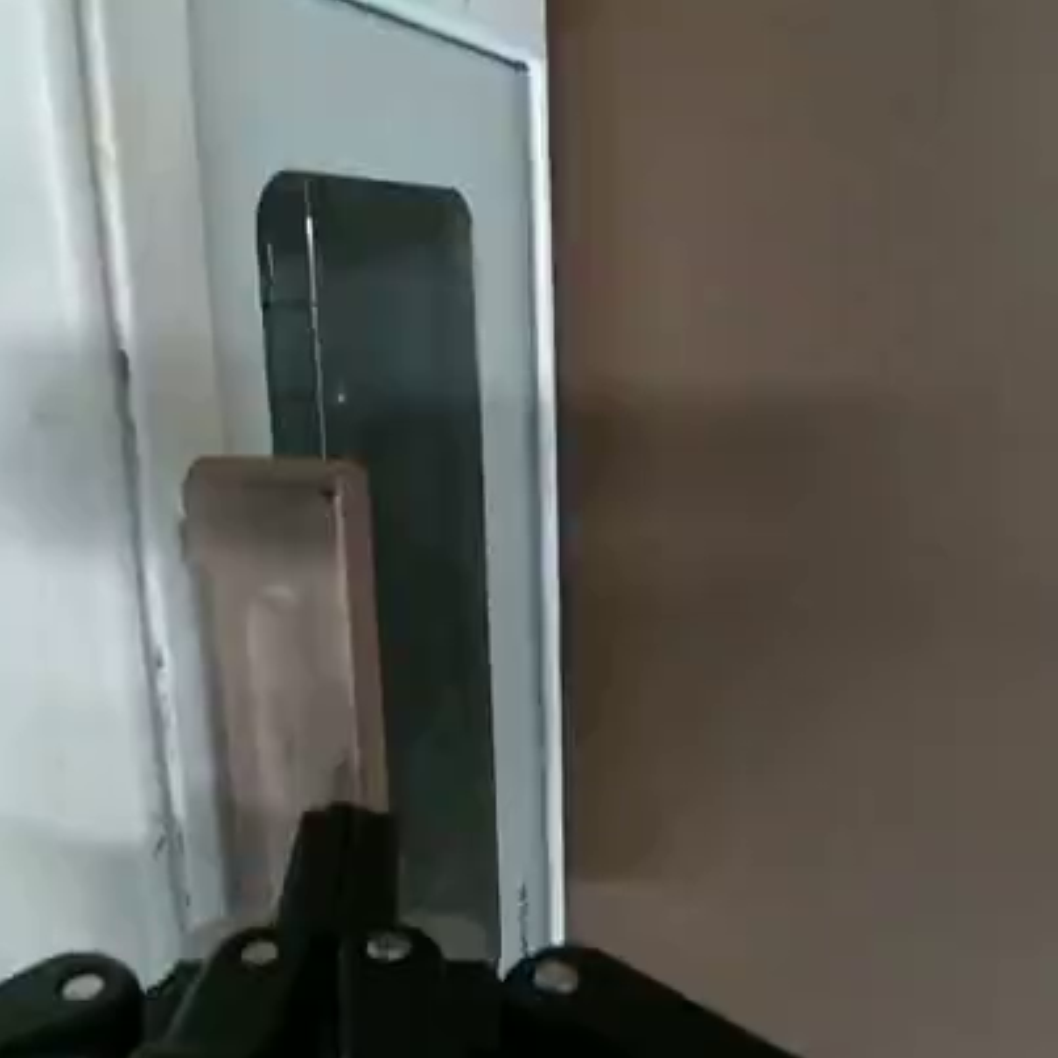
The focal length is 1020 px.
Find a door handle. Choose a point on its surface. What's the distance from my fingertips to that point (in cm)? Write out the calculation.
Where the fingertips would meet: at (357, 856), depth ≈ 15.6 cm
Door handle: at (271, 628), depth ≈ 15.0 cm
Ahead = object depth - fingertip depth = 15.0 - 15.6 = -0.6 cm
Right of the fingertips ≈ -1.2 cm
Down from the fingertips ≈ -3.6 cm
Straight-line distance = sqrt(ahead^2 + right^2 + down^2) = sqrt((-0.6)^2 + (-1.2)^2 + (-3.6)^2) = 3.8 cm
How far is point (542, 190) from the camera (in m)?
0.283
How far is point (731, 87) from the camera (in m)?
0.272
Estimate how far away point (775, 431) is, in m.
0.284
